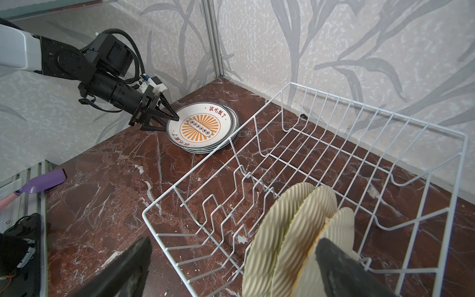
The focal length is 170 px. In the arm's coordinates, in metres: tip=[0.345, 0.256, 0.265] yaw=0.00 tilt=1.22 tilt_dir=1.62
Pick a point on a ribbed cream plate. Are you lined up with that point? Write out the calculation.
Ribbed cream plate: pixel (261, 260)
Spot straight below the gripper: (246, 280)
Offset right in the picture ≈ 0.018 m
Offset up in the picture ≈ 0.016 m
Picture right, in the arm's axes = (cos(yaw), sin(yaw)) = (cos(0.00), sin(0.00)) = (1.000, 0.000)
Picture up, in the arm's axes = (-sin(yaw), cos(yaw)) = (0.000, 1.000)
Move = offset right × picture right + offset up × picture up = 0.018 × (1.000, 0.000) + 0.016 × (0.000, 1.000) = (0.018, 0.016) m
New position = tip + move = (0.345, 0.256) + (0.018, 0.016) = (0.363, 0.272) m
Length of the move = √(0.018² + 0.016²) = 0.024 m
Lined up (within 0.02 m)? 0.024 ≥ 0.02, so no
